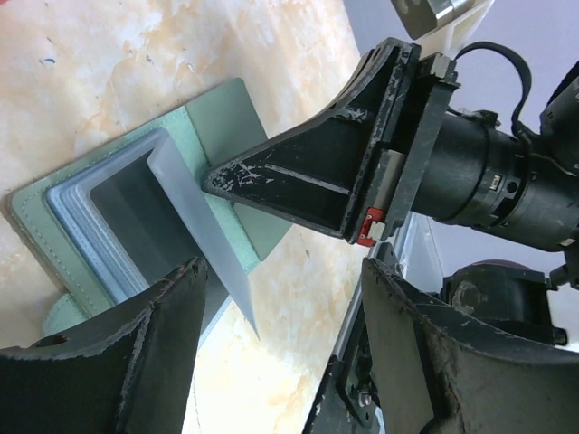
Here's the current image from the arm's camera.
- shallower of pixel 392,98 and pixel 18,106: pixel 18,106
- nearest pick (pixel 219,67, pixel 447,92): pixel 447,92
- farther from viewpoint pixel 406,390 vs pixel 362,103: pixel 362,103
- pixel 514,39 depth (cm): 47.2
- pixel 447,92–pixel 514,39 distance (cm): 38.8
